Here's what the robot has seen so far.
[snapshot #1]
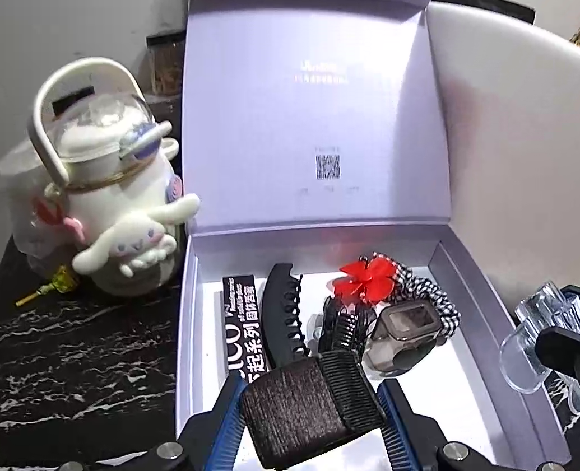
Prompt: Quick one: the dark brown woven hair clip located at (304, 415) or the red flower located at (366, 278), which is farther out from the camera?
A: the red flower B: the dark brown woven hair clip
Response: A

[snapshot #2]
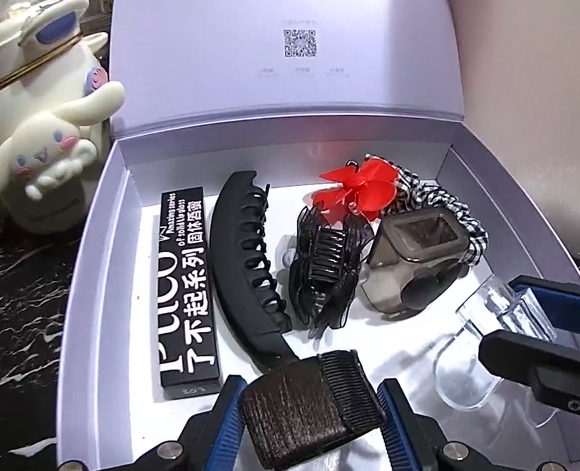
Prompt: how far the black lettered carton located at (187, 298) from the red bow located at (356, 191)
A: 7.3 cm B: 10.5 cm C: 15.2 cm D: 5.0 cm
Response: B

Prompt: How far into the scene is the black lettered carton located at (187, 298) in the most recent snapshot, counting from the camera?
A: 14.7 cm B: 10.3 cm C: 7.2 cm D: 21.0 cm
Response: A

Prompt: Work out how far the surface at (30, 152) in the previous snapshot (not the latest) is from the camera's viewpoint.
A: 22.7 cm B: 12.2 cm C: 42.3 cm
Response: A

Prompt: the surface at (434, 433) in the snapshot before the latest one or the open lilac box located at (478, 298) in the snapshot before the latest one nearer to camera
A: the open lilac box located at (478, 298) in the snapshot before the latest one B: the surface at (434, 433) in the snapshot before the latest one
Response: B

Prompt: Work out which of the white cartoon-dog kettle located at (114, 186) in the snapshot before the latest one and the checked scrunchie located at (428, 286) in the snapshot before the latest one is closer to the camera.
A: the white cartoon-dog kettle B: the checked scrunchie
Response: A

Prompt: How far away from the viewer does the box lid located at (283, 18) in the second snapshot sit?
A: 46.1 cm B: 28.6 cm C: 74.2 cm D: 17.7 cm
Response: D

